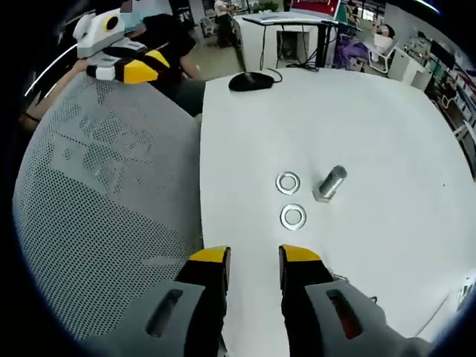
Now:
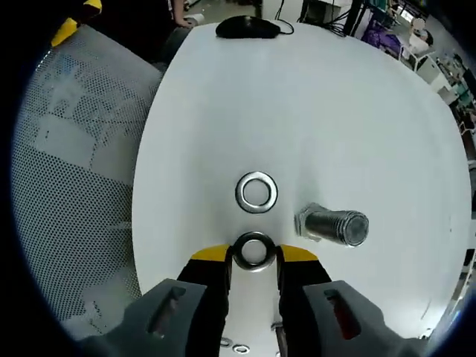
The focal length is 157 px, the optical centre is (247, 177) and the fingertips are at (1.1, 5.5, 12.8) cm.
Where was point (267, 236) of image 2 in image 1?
[298, 205]
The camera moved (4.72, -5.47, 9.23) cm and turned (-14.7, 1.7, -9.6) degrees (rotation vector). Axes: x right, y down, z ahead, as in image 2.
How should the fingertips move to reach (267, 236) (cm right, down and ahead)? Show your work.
Same point in image 1: (298, 205)
Lens distortion: small
Without the rotation = (298, 205) rotated by (14.7, -1.7, 9.6) degrees = (290, 172)
Parallax in y = 172 - 236 = -64 px
Pixels from centre = 172 - 177 = -5 px
Depth = (focal length · move down - pixels from centre · move ahead) / parallax = (157 · (-5.47) - (-5) · 9.23) / (-64) = (-858.79 - (-46.15)) / (-64) = -812.64 / (-64) = 12.7 cm
Right of the camera ≈ 1.6 cm
Down from the camera ≈ 5.0 cm
Offset = (right, down, depth) - fingertips = (1.6, 5.0, 12.7) - (1.1, 5.5, 12.8) = (0.5, -0.5, -0.1) cm
Between the fingers? yes
